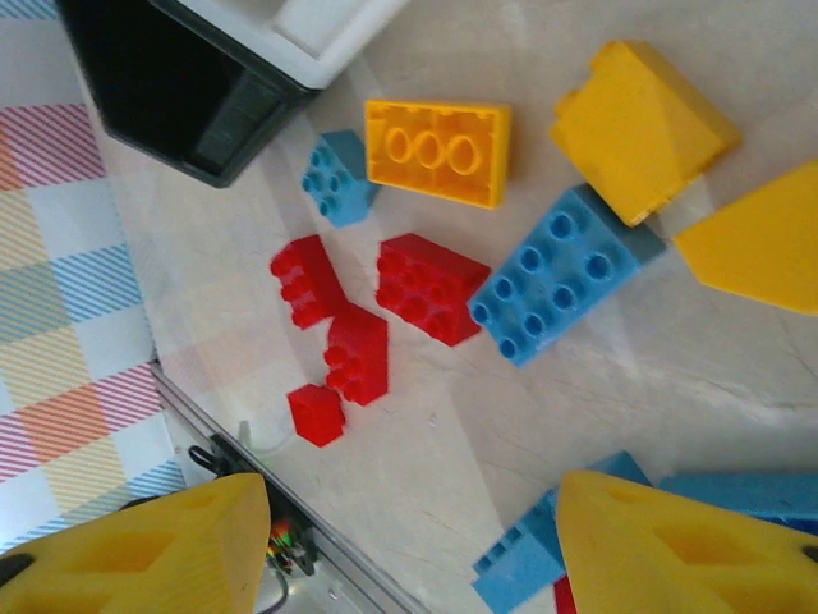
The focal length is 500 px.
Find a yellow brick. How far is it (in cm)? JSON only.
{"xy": [754, 250], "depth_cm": 10.8}
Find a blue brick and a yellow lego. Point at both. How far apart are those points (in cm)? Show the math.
Blue brick: pixel (580, 255), depth: about 15.2 cm
Yellow lego: pixel (637, 131), depth: about 13.3 cm
Difference in the image plane: about 3.2 cm
Depth difference = 15.2 - 13.3 = 1.9 cm
Total distance = sqrt(difference in the image plane^2 + depth difference^2) = sqrt(3.2^2 + 1.9^2) = 3.7 cm
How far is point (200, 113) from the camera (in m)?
0.291
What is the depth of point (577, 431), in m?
0.200
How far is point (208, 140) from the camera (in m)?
0.259
